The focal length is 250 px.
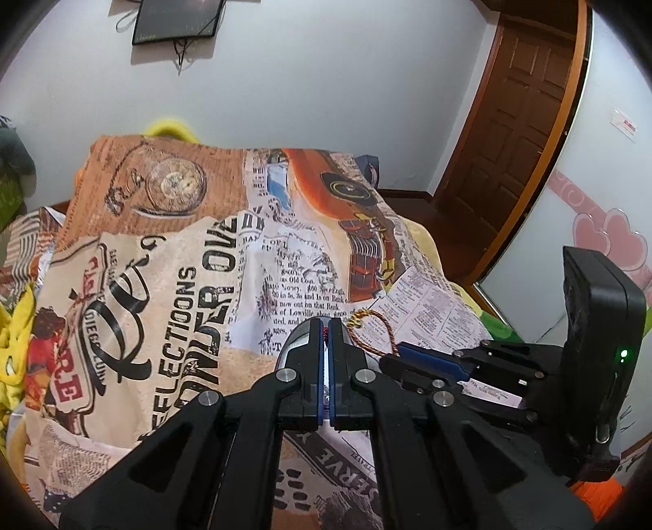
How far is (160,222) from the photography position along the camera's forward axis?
1.158 feet

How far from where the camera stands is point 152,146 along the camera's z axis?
39.9cm

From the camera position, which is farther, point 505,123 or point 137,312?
point 505,123

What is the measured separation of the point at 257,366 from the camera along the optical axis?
0.220m

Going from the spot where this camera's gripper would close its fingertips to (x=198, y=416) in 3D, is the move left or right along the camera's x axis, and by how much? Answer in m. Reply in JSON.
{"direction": "left", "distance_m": 0.037}

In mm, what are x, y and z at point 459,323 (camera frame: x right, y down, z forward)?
(187, 85, 311)

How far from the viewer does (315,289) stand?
0.302 metres

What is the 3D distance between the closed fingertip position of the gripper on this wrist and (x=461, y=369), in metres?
0.092

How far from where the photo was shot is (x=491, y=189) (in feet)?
5.058

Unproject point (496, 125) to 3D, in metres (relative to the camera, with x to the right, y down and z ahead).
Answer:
(1.278, -1.032, 1.357)

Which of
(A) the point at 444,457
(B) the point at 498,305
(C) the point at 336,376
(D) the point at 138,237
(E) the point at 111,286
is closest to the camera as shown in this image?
(A) the point at 444,457

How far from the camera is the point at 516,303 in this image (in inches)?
38.63

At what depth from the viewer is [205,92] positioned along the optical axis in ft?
2.936

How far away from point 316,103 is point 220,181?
104.3 centimetres

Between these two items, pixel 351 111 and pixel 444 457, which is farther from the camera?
pixel 351 111

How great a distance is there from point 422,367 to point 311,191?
52.9 centimetres

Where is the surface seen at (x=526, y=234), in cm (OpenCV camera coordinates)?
(95.1, -13.3, 91.0)

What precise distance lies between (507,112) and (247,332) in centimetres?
209.6

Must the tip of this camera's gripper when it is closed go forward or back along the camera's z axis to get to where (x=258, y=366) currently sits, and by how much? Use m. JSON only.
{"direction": "forward", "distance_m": 0.091}

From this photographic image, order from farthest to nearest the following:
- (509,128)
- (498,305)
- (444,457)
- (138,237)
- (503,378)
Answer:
(509,128), (498,305), (138,237), (503,378), (444,457)

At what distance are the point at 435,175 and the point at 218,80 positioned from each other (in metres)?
1.888

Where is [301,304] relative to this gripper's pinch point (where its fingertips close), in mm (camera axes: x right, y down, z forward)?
(-29, 14, 155)

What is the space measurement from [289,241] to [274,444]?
0.952 feet

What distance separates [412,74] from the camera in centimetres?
124.0

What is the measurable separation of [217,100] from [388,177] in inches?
53.25

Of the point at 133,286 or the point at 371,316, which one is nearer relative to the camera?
the point at 133,286

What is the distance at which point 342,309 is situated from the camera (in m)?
0.307
